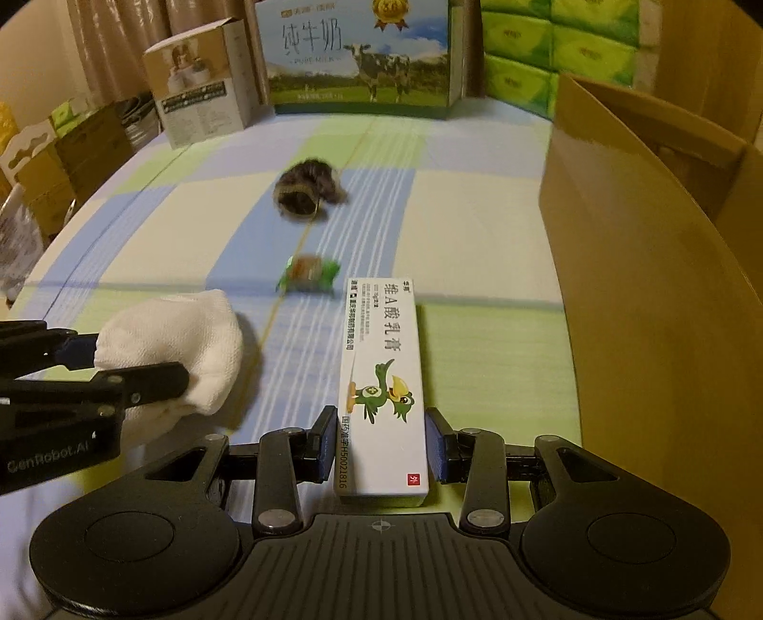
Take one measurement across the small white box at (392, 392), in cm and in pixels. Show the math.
True size ≈ 3.3 cm
Edge pixels: (338, 392), (422, 392)
Apparent size = 422 - 338 = 84 px
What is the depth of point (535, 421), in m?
0.172
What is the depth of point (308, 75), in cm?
40.3
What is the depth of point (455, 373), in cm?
19.4
